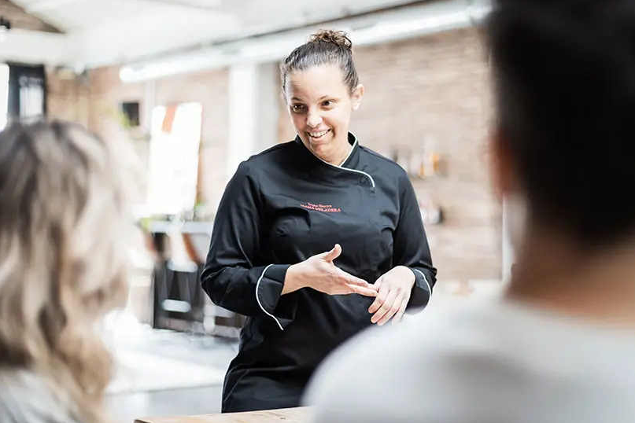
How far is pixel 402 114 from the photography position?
10.0 m

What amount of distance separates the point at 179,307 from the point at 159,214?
181 centimetres

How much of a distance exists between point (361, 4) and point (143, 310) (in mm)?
5468

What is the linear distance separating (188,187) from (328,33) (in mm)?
10257

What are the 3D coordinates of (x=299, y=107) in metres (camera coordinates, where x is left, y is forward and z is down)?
(0.05, 2.67, -0.28)

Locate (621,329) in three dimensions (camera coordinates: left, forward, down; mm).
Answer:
(-235, 769, 91)

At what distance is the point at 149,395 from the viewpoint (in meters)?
7.84

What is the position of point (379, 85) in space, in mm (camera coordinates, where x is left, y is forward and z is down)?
(-646, 10331, -1313)

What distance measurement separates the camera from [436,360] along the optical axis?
782 millimetres

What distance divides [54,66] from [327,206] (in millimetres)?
12179

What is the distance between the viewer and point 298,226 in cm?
259

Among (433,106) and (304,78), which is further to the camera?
(433,106)

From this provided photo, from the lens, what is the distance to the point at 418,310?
2.71 metres

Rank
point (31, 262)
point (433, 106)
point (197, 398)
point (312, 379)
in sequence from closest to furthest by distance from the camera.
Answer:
point (31, 262) → point (312, 379) → point (197, 398) → point (433, 106)

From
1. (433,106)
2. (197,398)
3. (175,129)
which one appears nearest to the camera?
(197,398)

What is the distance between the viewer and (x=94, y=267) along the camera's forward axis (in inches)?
53.1

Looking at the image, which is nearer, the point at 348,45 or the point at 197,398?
the point at 348,45

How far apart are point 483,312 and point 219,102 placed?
11862 mm

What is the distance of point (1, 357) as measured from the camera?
1.33 metres

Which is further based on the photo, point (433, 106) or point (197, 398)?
point (433, 106)

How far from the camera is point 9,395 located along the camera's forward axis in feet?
4.23

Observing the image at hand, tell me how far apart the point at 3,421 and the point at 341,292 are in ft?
4.16

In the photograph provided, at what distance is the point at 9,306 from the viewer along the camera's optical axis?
1326mm
